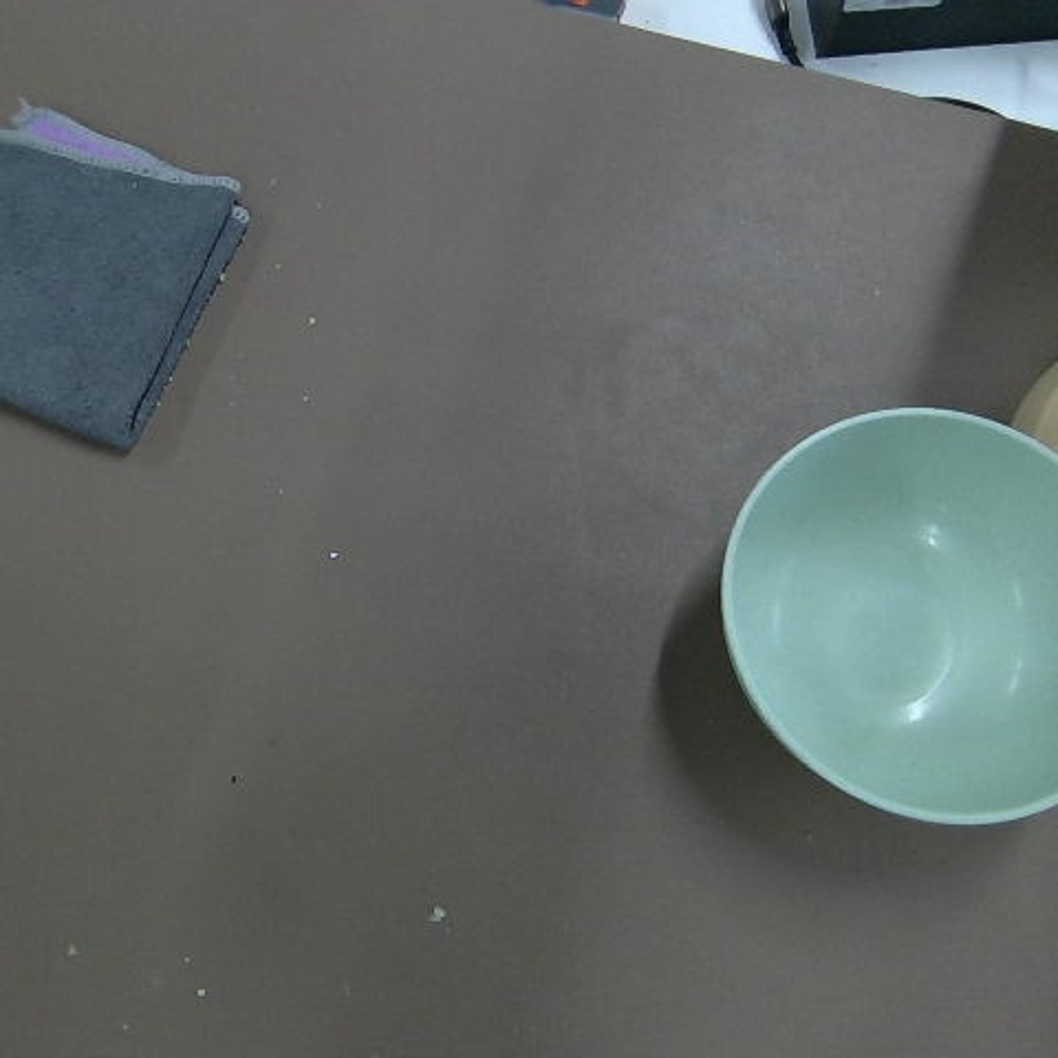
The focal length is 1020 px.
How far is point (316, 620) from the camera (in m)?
0.397
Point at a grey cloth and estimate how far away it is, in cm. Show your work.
Position in the image: (58, 287)
Edges: (13, 406), (104, 159)
Apparent span = √((104 - 13)² + (406 - 159)²) = 263 px
Physical span ≈ 11.7 cm
Depth = focal length × physical span / apparent span = 1020 × 11.7 / 263 = 45.4 cm
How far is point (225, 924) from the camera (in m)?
0.369
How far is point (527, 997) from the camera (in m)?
0.355
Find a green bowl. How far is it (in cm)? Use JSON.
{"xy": [924, 571], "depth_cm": 37.2}
